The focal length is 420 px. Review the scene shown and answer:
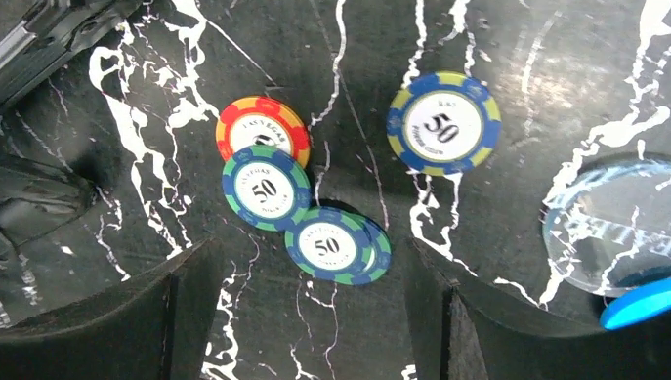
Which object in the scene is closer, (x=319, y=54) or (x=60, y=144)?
(x=319, y=54)

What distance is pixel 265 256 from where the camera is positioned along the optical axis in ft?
0.690

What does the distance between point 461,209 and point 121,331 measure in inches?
5.26

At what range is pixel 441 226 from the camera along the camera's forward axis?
17.9cm

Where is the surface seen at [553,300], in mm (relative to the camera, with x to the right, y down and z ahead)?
(97, 49, 187)

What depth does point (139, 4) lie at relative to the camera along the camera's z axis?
14.3cm

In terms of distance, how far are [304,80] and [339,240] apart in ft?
0.231

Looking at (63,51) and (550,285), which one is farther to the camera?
(550,285)

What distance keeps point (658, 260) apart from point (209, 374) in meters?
0.256

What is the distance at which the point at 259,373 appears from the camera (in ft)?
0.867

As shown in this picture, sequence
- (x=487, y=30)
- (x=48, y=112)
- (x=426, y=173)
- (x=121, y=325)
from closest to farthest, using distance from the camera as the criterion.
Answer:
1. (x=121, y=325)
2. (x=487, y=30)
3. (x=426, y=173)
4. (x=48, y=112)

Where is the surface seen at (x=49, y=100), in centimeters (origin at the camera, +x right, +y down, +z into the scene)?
(-12.9, -4.1, 18.9)

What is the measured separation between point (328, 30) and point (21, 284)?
0.864 feet

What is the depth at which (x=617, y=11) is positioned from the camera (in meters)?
0.127

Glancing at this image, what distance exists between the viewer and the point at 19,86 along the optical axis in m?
0.151

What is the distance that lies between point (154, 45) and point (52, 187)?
79 mm

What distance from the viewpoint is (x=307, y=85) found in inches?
6.30

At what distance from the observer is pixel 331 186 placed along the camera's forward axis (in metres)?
0.181

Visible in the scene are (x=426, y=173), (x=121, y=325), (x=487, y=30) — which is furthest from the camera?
(x=426, y=173)

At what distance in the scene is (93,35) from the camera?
14.7cm

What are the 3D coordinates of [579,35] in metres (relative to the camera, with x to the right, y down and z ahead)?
(0.076, -0.048, 0.133)

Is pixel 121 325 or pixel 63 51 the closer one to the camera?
pixel 121 325

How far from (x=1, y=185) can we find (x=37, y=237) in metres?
0.058
